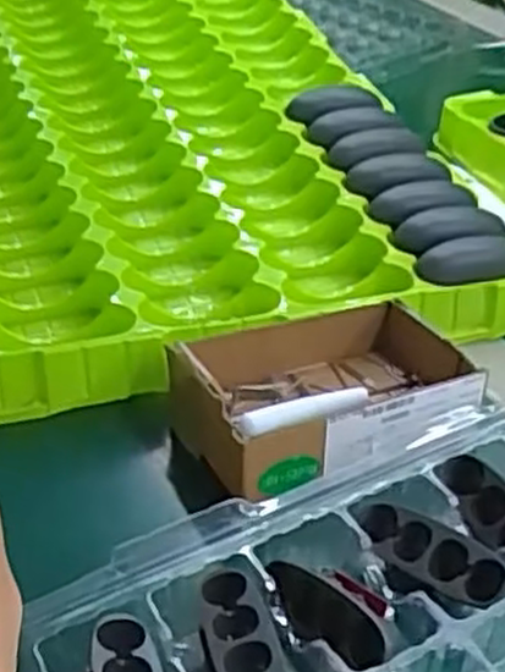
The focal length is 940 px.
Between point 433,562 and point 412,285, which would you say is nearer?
point 433,562

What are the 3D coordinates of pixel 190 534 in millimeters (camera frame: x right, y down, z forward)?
(-24, 75, 347)

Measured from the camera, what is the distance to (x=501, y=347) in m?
0.51

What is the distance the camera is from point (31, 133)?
0.63 m

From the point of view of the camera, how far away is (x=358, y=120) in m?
0.61

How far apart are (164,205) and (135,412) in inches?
6.93

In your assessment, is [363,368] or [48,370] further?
[363,368]

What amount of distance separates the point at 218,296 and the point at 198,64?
28.8 cm

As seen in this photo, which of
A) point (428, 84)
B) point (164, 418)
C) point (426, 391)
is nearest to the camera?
point (426, 391)

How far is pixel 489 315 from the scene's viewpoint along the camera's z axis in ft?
1.67

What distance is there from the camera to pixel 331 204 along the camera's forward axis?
575 mm

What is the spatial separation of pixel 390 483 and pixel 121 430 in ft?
0.45

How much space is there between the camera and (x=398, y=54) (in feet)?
2.89

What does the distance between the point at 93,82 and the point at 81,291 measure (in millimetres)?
262

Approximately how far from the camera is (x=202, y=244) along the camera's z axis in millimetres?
543

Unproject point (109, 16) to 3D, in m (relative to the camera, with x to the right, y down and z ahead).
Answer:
(-0.111, -0.242, 0.760)

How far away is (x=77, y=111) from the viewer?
0.67m

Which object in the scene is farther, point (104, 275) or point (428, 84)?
point (428, 84)

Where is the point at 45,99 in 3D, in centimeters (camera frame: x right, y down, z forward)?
(-14.0, -15.7, 65.6)

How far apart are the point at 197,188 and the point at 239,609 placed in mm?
305

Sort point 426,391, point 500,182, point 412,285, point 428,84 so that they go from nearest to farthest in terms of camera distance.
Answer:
point 426,391 < point 412,285 < point 500,182 < point 428,84

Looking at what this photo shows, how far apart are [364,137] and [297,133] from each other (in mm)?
46

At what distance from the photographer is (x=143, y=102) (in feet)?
2.15
